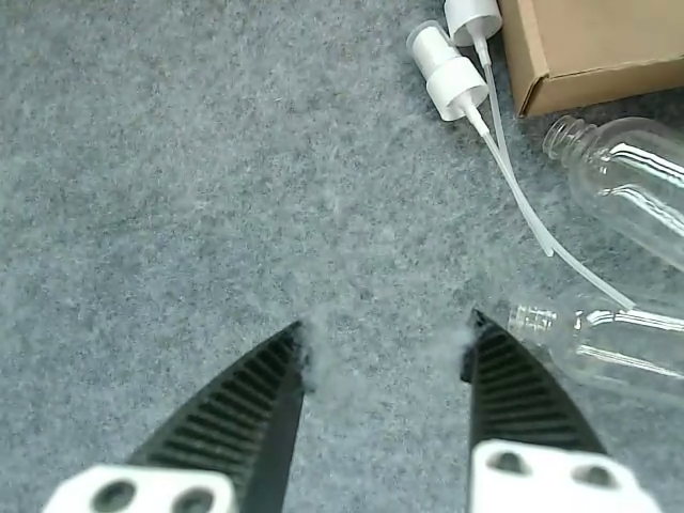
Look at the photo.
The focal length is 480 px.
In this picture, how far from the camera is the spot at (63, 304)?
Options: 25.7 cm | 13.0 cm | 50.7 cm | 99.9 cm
25.7 cm
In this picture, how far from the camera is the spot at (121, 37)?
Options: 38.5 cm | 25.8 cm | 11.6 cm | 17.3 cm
25.8 cm
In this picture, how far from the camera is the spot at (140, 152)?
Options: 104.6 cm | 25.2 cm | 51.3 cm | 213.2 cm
25.2 cm
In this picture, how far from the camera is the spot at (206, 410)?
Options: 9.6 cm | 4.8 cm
9.6 cm
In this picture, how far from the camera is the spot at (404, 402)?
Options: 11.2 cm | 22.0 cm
22.0 cm
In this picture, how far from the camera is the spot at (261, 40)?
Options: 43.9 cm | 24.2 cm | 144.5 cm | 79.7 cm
24.2 cm
